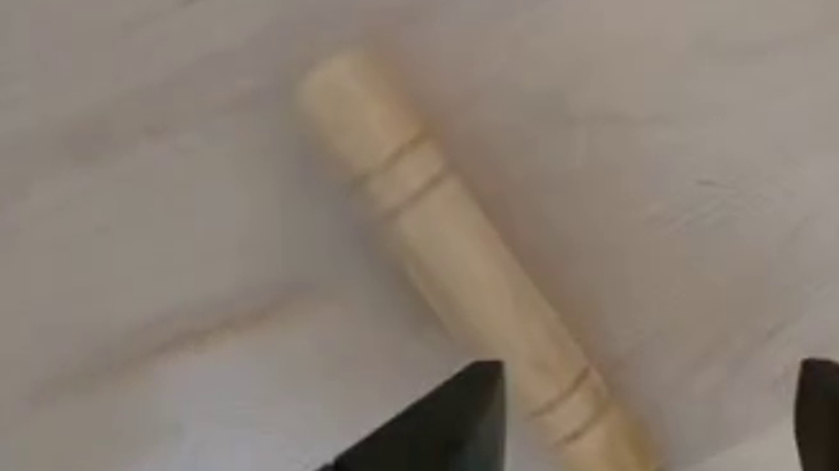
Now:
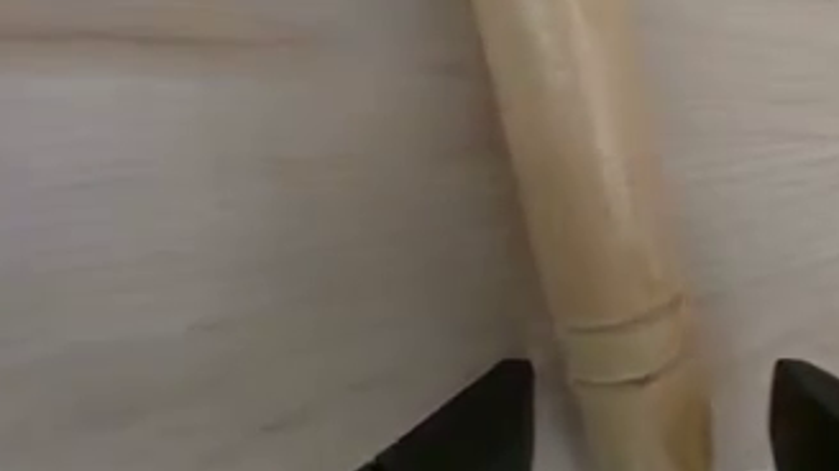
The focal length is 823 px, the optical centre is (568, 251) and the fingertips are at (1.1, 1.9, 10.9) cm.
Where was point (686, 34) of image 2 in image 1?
[546, 185]
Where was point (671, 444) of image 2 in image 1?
[611, 463]
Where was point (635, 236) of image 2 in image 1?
[536, 353]
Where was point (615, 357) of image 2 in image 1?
[551, 429]
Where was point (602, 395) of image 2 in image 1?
[560, 451]
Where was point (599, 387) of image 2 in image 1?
[554, 448]
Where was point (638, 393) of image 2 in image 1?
[575, 447]
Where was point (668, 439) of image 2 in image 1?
[608, 461]
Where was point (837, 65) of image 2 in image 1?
[663, 161]
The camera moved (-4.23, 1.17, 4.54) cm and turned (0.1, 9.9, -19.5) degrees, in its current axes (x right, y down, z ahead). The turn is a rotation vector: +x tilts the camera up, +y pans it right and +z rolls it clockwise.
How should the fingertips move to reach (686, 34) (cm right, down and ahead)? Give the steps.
Same point in image 1: (546, 185)
Lens distortion: small
Corrected for the turn = (546, 185) rotated by (-0.1, -9.9, 19.5) degrees = (428, 157)
Shift in x = 428 - 686 = -258 px
Pixels from centre = 428 - 568 = -140 px
Depth = (focal length * move right - pixels from centre * move ahead) / shift = (823 * (-4.23) - (-140) * 4.54) / (-258) = (-3481.29 - (-635.6)) / (-258) = -2845.69 / (-258) = 11.0 cm
Right of the camera = (x - centre x) * depth / focal length = (686 - 568) * 11.0 / 823 = 1.6 cm
Down from the camera = (y - centre y) * depth / focal length = (34 - 251) * 11.0 / 823 = -2.9 cm
Offset = (right, down, depth) - fingertips = (1.6, -2.9, 11.0) - (1.1, 1.9, 10.9) = (0.5, -4.8, 0.1) cm
Between the fingers? no
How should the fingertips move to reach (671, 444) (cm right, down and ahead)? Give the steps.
Same point in image 1: (611, 463)
Lens distortion: small
Corrected for the turn = (611, 463) rotated by (-0.1, -9.9, 19.5) degrees = (396, 445)
Shift in x = 396 - 671 = -275 px
Pixels from centre = 396 - 568 = -172 px
Depth = (focal length * move right - pixels from centre * move ahead) / shift = (823 * (-4.23) - (-172) * 4.54) / (-275) = (-3481.29 - (-780.88)) / (-275) = -2700.41 / (-275) = 9.8 cm
Right of the camera = (x - centre x) * depth / focal length = (671 - 568) * 9.8 / 823 = 1.2 cm
Down from the camera = (y - centre y) * depth / focal length = (444 - 251) * 9.8 / 823 = 2.3 cm
Offset = (right, down, depth) - fingertips = (1.2, 2.3, 9.8) - (1.1, 1.9, 10.9) = (0.1, 0.4, -1.1) cm
Between the fingers? yes
